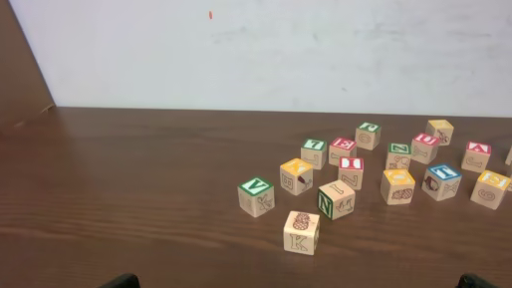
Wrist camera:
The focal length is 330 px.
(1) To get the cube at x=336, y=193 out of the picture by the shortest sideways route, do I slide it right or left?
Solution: Right
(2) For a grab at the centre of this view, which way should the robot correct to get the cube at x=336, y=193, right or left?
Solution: Right
